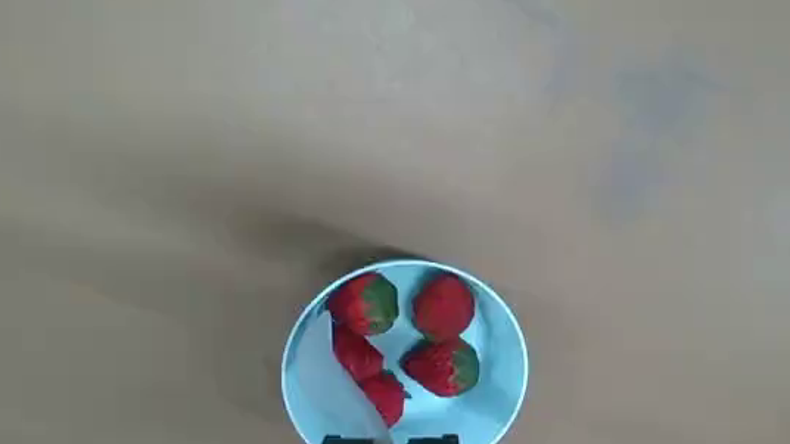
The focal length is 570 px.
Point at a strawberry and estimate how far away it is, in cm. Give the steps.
Pixel: (442, 307)
Edge pixels: (423, 333), (464, 282)
Size in the image = sqrt((464 - 423)^2 + (333 - 282)^2) = 65 px
Real size ≈ 3.4 cm
Distance from the camera = focal length * real size / size in the image = 570 * 3.4 / 65 = 29.8 cm
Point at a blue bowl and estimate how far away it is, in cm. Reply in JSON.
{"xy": [501, 372], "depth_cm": 29.9}
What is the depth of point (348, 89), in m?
0.277
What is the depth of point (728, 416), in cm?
36.7
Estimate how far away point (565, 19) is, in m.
0.281
